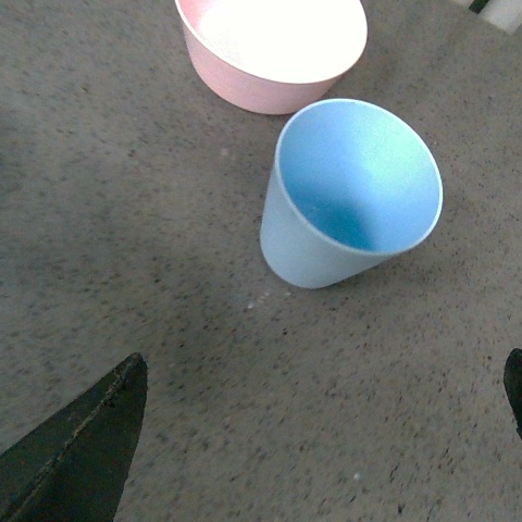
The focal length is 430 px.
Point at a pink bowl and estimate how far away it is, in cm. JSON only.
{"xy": [270, 57], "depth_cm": 30.3}
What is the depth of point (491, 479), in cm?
23.6
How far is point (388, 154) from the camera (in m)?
0.211
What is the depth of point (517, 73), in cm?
38.3
